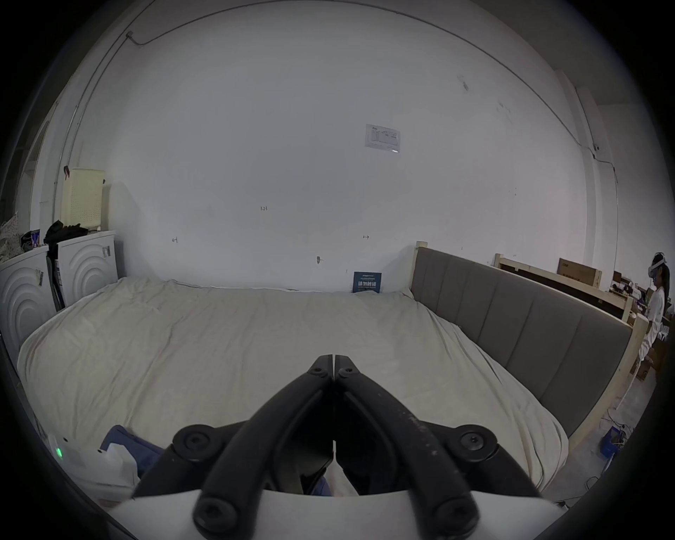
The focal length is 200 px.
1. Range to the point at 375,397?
around 2.6 inches
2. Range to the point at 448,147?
around 43.1 inches
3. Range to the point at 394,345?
around 24.8 inches
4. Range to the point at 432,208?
around 46.8 inches
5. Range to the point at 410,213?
around 46.5 inches
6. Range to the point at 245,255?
around 44.2 inches
